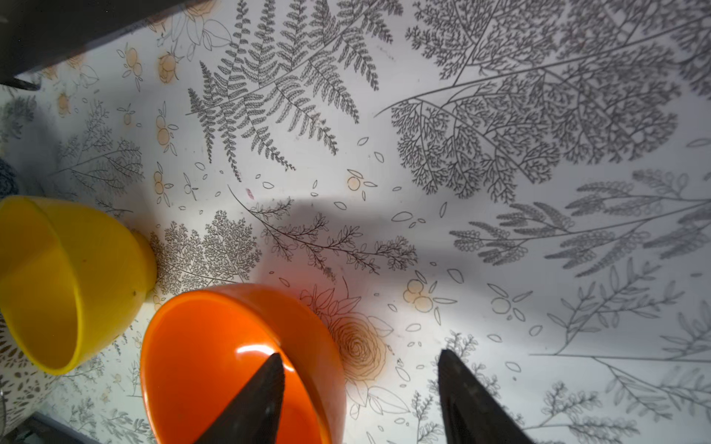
Question: How far left/right must the TCP travel to sit in line with the orange bowl @ x=213, y=356 (inches)?
Answer: 3.4 inches left.

Question: To aim at the yellow bowl @ x=77, y=267, where should the TCP go, across and up or down (inches)?
Answer: 6.5 inches left; 0.1 inches up.

Question: depth of the orange bowl @ x=213, y=356
[inches]
Answer: 5.7 inches.

